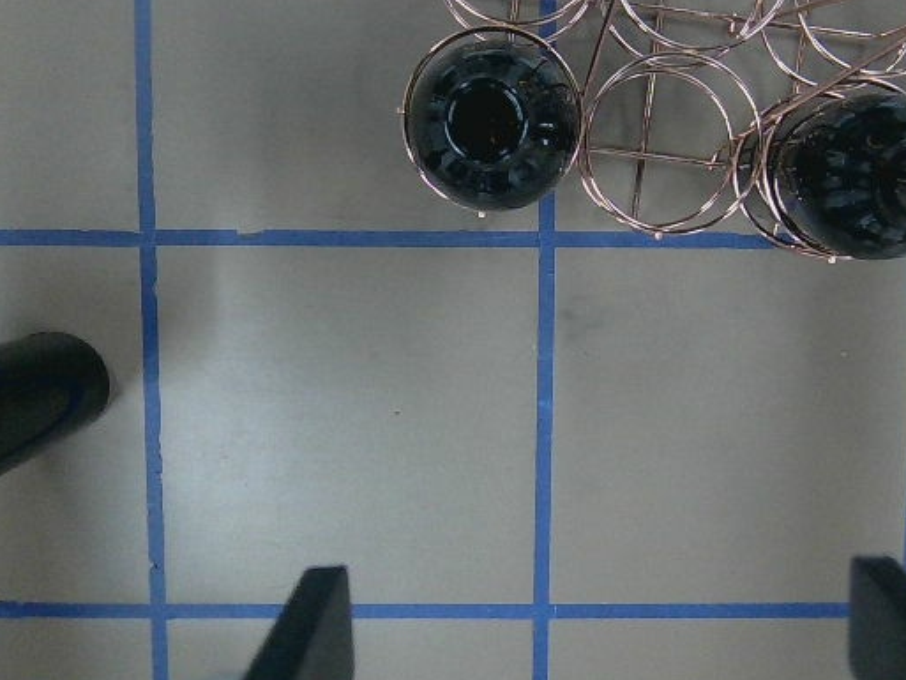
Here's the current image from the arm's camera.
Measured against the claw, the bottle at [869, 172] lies right.
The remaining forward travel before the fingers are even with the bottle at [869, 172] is 0.17 m.
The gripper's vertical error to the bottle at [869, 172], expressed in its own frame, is 0.08 m up.
